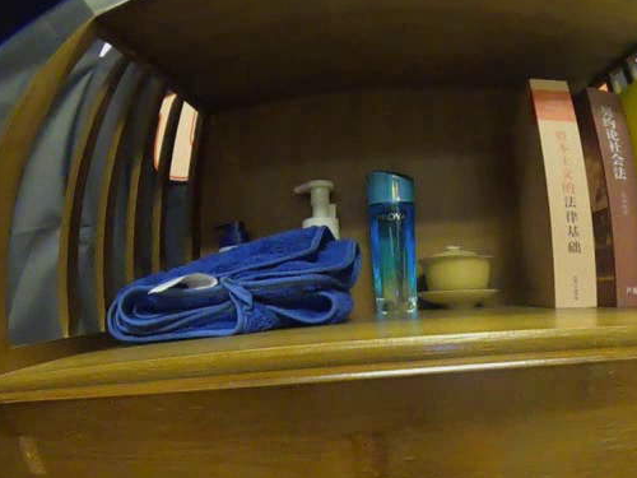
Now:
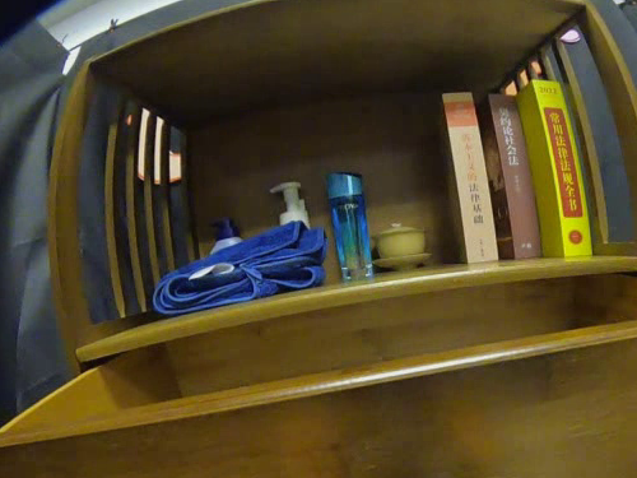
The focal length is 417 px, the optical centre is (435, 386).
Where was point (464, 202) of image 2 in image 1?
[556, 221]
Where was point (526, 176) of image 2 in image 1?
[635, 195]
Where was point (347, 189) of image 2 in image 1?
[391, 193]
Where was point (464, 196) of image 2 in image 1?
[557, 214]
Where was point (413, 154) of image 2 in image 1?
[482, 159]
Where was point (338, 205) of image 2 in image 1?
[379, 215]
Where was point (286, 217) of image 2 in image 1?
[308, 222]
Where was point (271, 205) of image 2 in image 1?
[295, 210]
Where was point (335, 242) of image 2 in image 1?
[371, 264]
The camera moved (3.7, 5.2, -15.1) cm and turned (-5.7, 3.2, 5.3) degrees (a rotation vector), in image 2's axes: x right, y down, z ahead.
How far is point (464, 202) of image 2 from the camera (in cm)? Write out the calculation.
In image 1: (556, 221)
Lens distortion: too large to triangulate
Estimated depth ≈ 47.1 cm
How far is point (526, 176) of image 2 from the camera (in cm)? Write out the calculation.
In image 1: (635, 195)
Lens distortion: too large to triangulate
Estimated depth ≈ 46.9 cm
